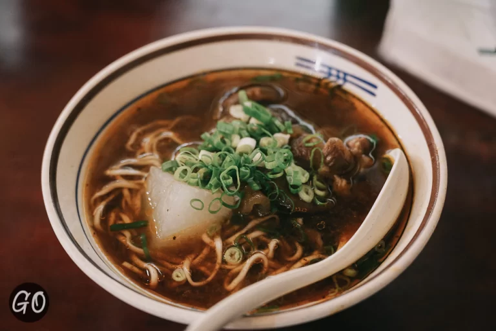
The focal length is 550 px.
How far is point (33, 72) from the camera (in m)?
0.342
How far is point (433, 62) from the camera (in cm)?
32.9
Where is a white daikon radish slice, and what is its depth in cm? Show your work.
Position in the image: (180, 209)
Edge pixels: (146, 198), (221, 222)
Size in pixels = √((221 - 146)² + (222 - 198)²) = 79 px
Real size ≈ 3.5 cm
Distance from the camera = focal length · real size / size in pixels = 550 · 3.5 / 79 = 24.4 cm
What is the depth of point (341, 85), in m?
0.296
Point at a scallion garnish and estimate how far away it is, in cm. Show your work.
Position in the image: (246, 160)
Edge pixels: (163, 162), (322, 158)
Size in pixels = √((322 - 163)² + (162 - 158)²) = 159 px
Real size ≈ 7.4 cm
Distance from the camera = focal length · real size / size in pixels = 550 · 7.4 / 159 = 25.6 cm
